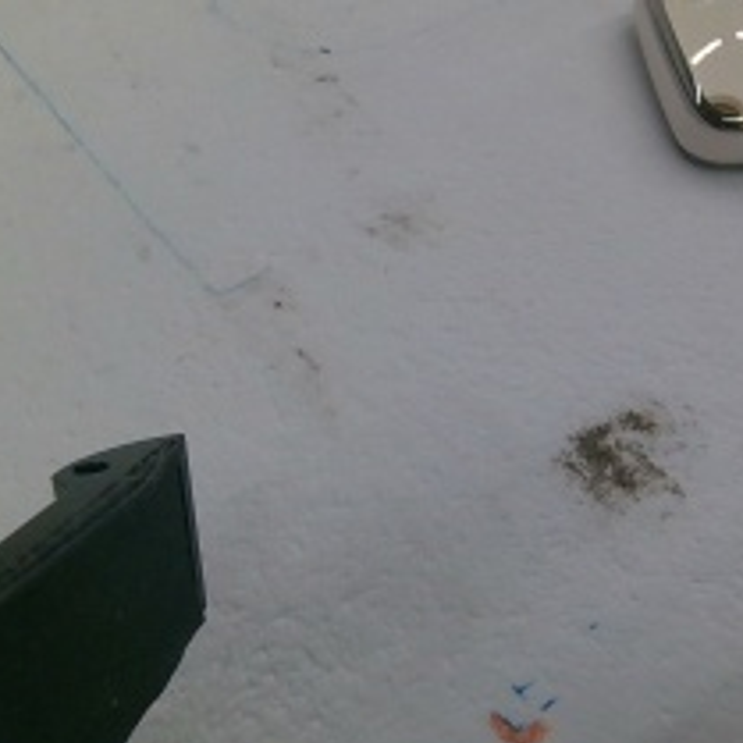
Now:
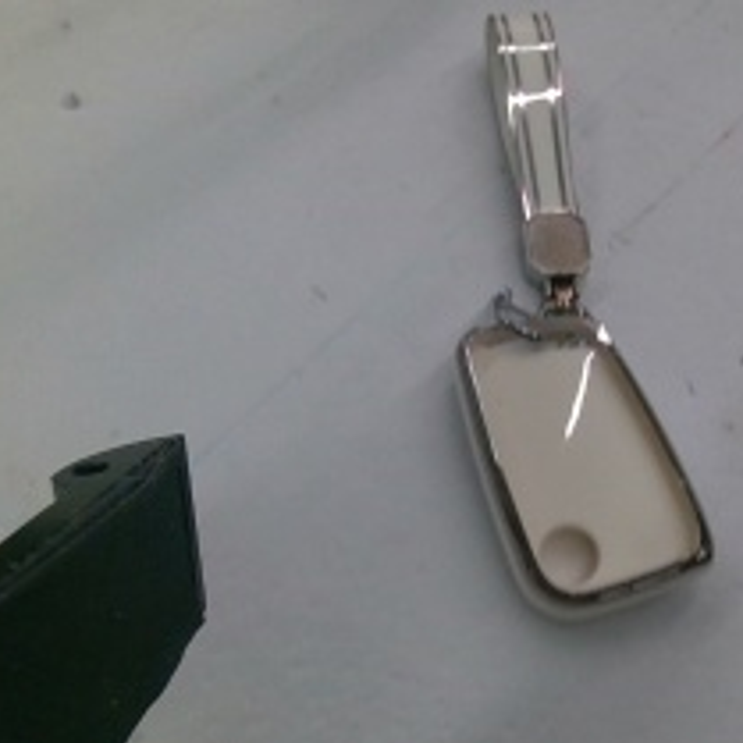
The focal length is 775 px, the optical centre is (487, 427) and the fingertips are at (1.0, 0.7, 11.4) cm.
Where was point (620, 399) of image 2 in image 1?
out of view
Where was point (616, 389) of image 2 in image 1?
out of view
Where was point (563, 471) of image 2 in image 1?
[721, 68]
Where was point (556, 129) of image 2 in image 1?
out of view
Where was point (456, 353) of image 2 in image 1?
out of view
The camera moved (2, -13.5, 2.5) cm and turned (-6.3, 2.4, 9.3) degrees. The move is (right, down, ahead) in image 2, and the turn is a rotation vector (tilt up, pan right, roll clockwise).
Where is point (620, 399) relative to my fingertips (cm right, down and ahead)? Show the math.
In image 1: out of view, so can't triangulate
Estimated depth ≈ 17.2 cm
Right of the camera = (x - centre x) × depth / focal length = (620 - 487) × 17.2 / 775 = 3.0 cm
Down from the camera = (y - centre y) × depth / focal length = (399 - 427) × 17.2 / 775 = -0.6 cm
Offset = (right, down, depth) - fingertips = (3.0, -0.6, 17.2) - (1.0, 0.7, 11.4) = (2.0, -1.3, 5.8) cm
If I closed now, would that point be between the fingertips? no
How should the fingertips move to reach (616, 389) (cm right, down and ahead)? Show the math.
In image 1: out of view, so can't triangulate
Estimated depth ≈ 17.3 cm
Right of the camera = (x - centre x) × depth / focal length = (616 - 487) × 17.3 / 775 = 2.9 cm
Down from the camera = (y - centre y) × depth / focal length = (389 - 427) × 17.3 / 775 = -0.8 cm
Offset = (right, down, depth) - fingertips = (2.9, -0.8, 17.3) - (1.0, 0.7, 11.4) = (1.9, -1.5, 5.9) cm
If I closed now, would that point be between the fingertips? no
